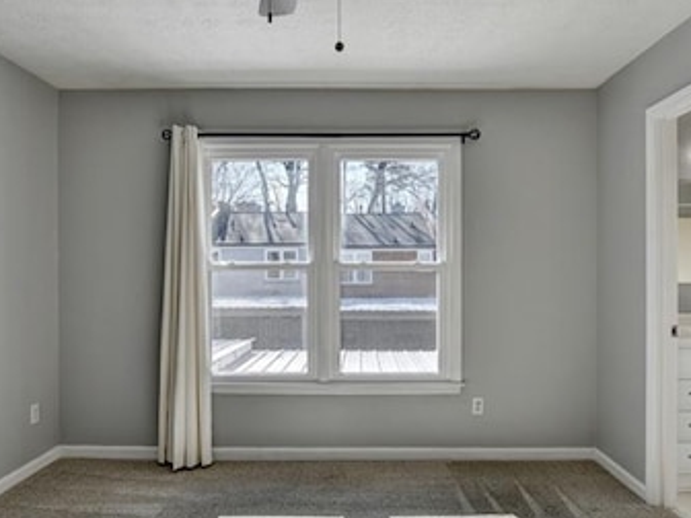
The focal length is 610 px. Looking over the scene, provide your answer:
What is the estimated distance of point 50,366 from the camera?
3.98m

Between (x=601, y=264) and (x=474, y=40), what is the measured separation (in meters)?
1.73

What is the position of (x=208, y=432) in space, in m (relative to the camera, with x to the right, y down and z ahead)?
(-0.86, 1.10, 3.88)

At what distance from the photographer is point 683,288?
401cm

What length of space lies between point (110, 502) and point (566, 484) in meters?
2.58

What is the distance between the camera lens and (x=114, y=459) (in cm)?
402

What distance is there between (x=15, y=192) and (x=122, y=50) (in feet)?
3.51

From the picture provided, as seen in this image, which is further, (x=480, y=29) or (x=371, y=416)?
(x=371, y=416)

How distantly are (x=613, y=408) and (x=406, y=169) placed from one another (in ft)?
6.53

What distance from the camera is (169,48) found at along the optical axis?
328cm

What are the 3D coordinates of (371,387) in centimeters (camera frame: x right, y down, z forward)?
(17, 85, 403)

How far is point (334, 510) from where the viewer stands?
10.5 ft

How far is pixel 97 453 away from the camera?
13.3ft

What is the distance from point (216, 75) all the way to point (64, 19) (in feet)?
3.34

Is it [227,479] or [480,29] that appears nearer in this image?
[480,29]

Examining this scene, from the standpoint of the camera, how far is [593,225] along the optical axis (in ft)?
13.2

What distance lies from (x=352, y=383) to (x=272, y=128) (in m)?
1.76

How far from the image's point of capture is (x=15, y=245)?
3597mm

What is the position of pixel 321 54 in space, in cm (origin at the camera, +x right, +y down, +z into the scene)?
(-13, -114, 340)

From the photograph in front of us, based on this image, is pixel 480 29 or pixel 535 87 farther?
pixel 535 87

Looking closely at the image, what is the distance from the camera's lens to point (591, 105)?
403 cm
